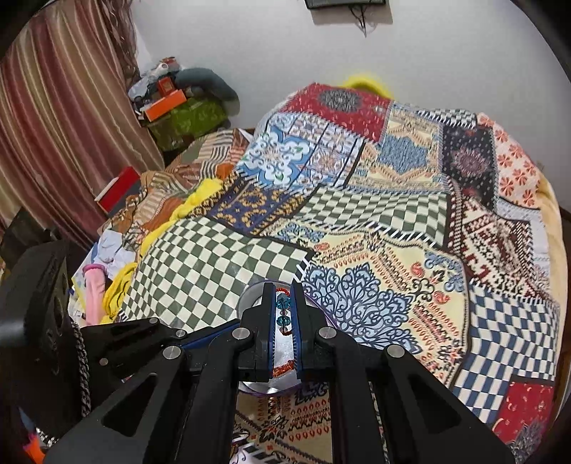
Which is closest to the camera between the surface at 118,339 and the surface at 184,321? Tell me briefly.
That's the surface at 118,339.

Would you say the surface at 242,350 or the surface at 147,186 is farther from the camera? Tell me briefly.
The surface at 147,186 is the more distant one.

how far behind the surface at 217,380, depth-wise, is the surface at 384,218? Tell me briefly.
18.3 cm.

